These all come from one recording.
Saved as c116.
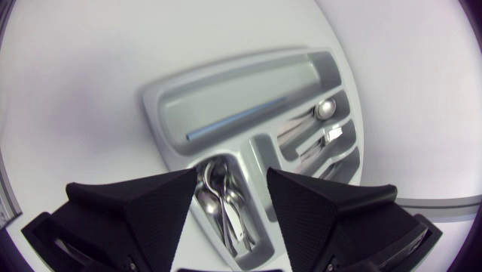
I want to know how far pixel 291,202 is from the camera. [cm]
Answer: Somewhere near 8.0 cm.
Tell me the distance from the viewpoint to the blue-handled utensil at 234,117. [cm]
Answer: I'd estimate 23.0 cm.
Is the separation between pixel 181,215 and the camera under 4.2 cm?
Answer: Nope
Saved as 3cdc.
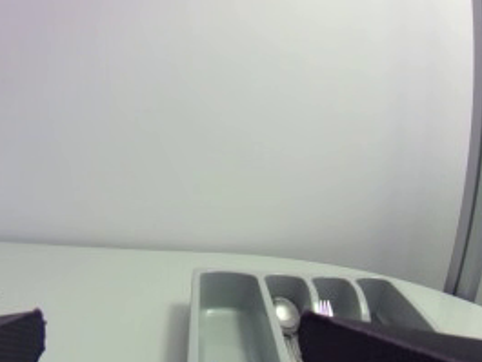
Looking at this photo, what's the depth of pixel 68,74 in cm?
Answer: Depth: 71.8 cm.
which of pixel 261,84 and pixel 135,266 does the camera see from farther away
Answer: Pixel 261,84, it's more distant.
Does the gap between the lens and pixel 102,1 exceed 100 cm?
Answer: Nope
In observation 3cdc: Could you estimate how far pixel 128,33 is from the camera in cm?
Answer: It's 72.8 cm away.
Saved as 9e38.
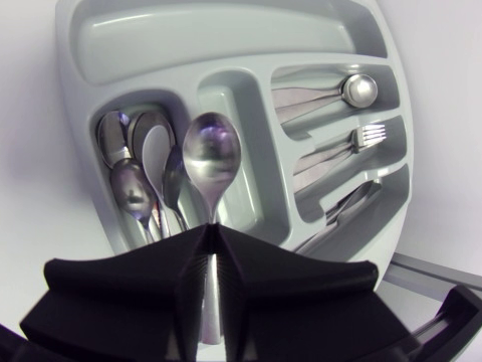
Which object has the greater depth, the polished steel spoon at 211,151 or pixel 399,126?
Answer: My answer is pixel 399,126.
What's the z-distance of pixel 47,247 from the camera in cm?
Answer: That's 11.6 cm.
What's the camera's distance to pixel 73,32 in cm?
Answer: 9.3 cm or so.
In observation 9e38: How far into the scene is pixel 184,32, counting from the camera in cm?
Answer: I'd say 15.1 cm.
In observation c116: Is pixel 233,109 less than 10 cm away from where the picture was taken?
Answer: Nope
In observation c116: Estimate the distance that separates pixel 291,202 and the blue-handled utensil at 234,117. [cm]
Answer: My estimate is 16.2 cm.
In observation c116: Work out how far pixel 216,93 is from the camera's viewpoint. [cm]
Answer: Maybe 22.2 cm.
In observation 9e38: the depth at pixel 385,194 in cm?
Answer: Pixel 385,194 sits about 29.4 cm away.
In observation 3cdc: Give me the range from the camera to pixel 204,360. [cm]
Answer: That's 40.9 cm.
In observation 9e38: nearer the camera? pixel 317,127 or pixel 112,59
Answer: Looks like pixel 112,59.
